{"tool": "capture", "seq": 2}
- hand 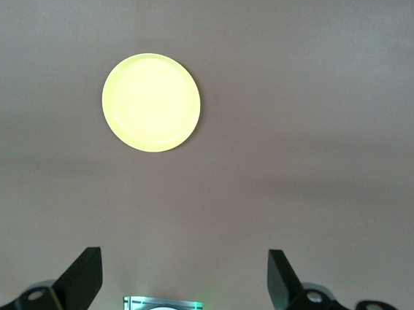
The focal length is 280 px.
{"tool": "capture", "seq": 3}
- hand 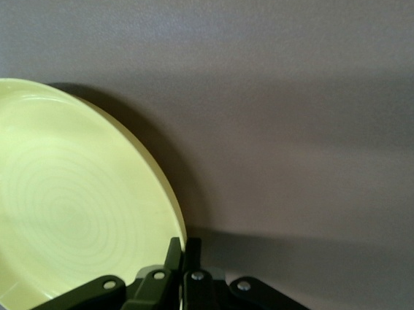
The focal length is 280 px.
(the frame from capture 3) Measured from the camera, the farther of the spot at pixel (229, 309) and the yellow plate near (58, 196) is the yellow plate near (58, 196).
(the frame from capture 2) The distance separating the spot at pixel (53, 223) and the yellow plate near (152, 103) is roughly 14.2 inches.
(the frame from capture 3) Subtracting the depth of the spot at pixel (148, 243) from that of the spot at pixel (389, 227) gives -1.5 inches.
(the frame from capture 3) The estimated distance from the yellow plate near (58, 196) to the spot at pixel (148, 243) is 2.6 inches.
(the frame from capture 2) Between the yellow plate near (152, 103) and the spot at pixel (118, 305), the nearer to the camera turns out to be the yellow plate near (152, 103).
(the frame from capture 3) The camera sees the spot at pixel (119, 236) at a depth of 6.8 inches.
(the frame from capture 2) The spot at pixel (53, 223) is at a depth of 24.9 inches.
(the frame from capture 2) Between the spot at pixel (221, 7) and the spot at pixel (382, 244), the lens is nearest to the spot at pixel (221, 7).
